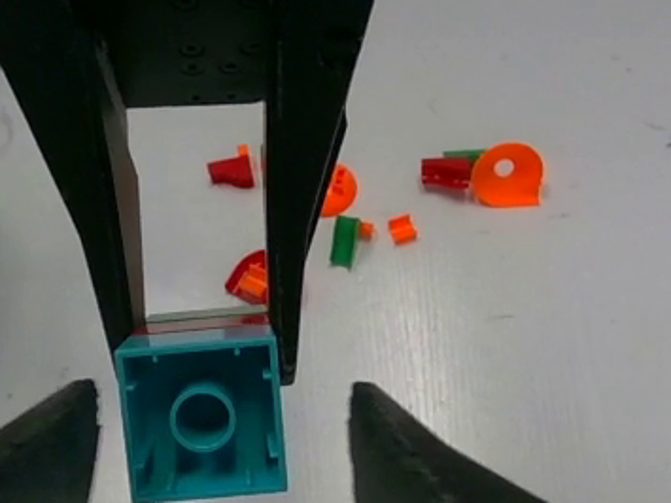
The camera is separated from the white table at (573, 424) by 46.5 cm.
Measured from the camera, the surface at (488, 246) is 52.3 cm away.
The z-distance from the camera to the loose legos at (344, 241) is 51.2 cm.
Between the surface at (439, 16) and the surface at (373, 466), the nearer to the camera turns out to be the surface at (373, 466).
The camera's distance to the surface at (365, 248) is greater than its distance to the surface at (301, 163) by 37.0 cm.
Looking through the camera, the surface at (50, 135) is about 14.7 cm away.
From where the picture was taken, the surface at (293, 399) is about 47.8 cm away.
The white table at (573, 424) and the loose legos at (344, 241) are 18.5 cm apart.
